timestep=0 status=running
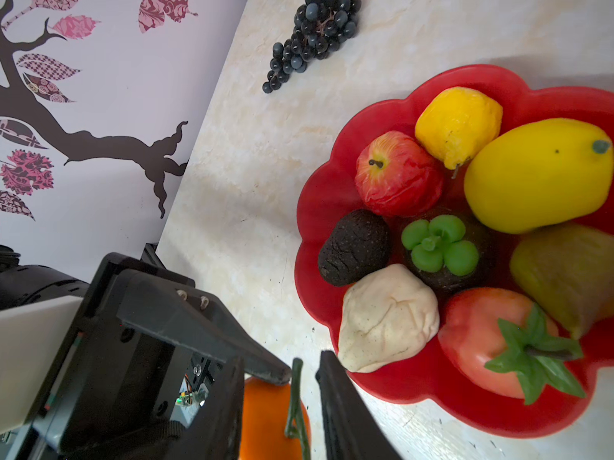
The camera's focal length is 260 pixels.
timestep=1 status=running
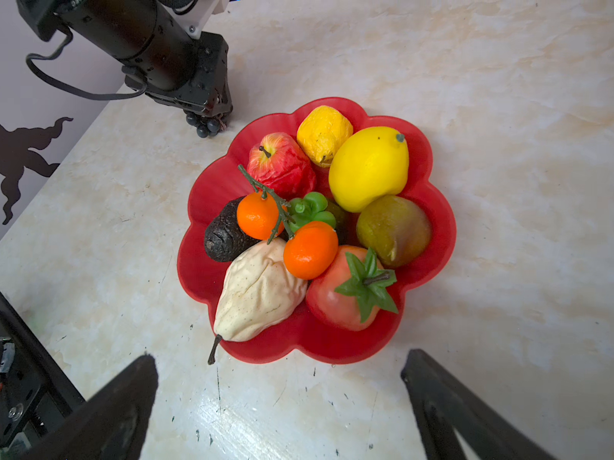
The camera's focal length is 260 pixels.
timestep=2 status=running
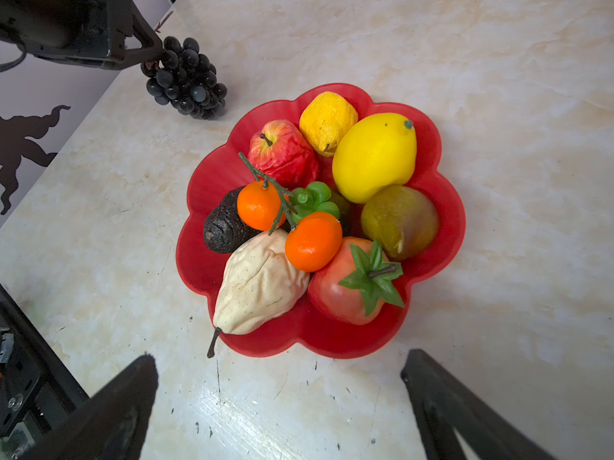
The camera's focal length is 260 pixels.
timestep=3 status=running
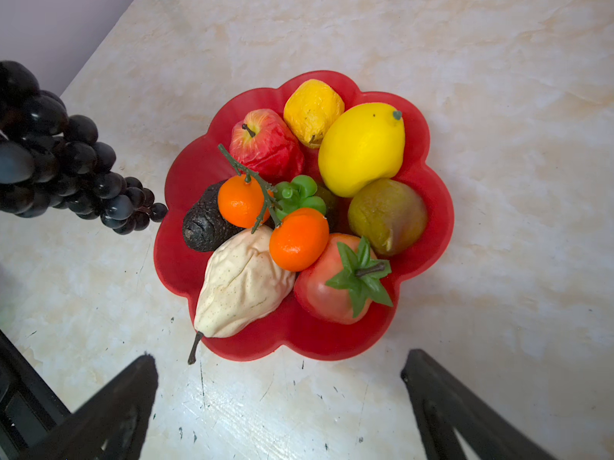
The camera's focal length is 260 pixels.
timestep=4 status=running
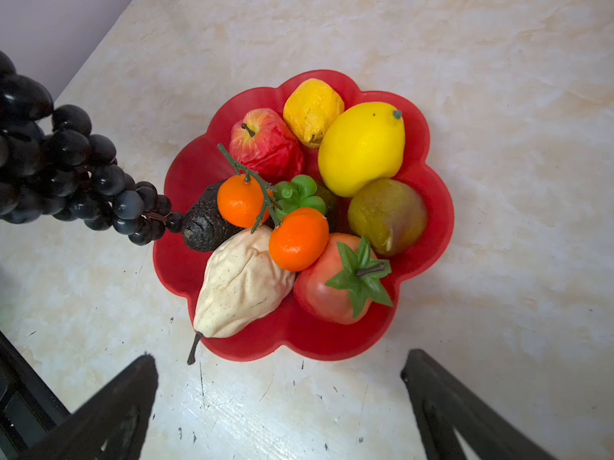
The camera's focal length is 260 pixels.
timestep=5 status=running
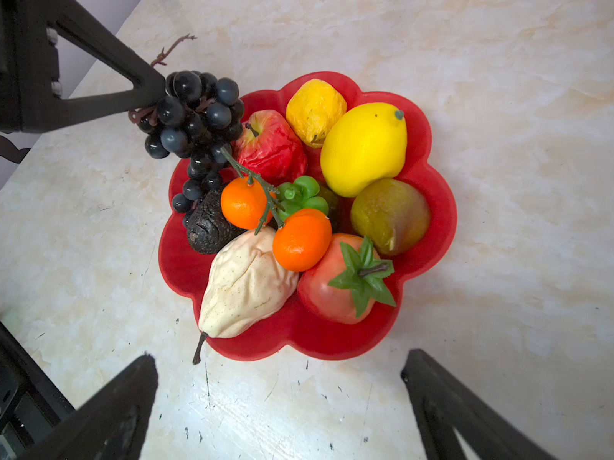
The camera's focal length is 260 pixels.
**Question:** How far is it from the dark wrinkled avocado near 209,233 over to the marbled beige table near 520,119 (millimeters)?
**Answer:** Approx. 297mm.

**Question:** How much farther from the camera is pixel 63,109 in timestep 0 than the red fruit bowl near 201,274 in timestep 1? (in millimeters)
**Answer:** 210mm.

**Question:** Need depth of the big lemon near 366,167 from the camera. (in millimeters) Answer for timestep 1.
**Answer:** Approx. 212mm.

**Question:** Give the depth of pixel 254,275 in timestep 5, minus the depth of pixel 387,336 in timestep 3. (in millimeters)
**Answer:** -31mm.

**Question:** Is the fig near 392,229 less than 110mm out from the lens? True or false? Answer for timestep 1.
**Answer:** False.

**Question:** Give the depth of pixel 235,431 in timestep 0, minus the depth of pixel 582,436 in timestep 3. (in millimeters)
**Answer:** -100mm.

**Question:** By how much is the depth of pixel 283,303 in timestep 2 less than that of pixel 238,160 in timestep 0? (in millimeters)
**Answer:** 278mm.

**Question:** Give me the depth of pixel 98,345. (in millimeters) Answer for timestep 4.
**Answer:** Approx. 263mm.

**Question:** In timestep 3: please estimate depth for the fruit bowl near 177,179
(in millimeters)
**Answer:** Approx. 259mm.

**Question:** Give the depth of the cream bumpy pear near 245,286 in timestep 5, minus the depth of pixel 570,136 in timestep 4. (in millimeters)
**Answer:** -58mm.

